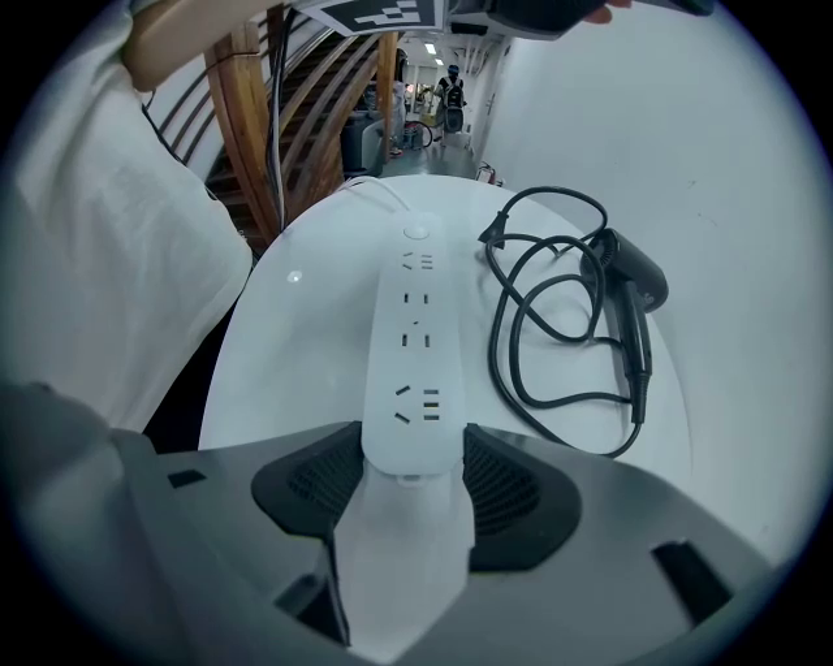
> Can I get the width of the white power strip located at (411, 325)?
I'd say 5 centimeters.
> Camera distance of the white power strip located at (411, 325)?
Around 11 centimeters.
